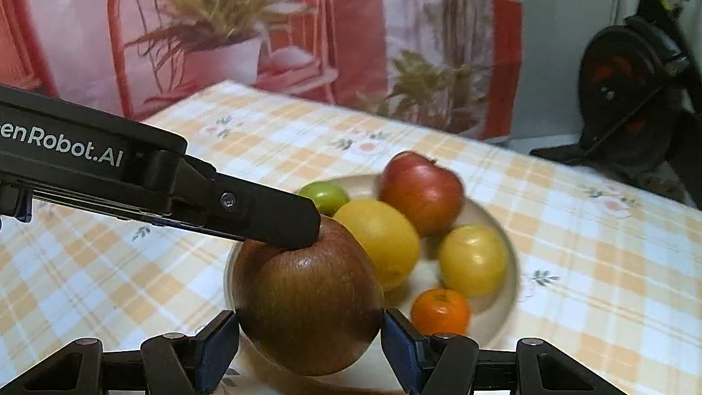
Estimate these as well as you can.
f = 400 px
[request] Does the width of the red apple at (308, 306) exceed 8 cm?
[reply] no
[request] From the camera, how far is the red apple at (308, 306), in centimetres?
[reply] approximately 12.1 cm
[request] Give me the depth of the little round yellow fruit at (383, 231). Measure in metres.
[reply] approximately 0.236 m
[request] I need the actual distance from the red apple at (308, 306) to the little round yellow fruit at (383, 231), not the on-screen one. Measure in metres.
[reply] approximately 0.125 m
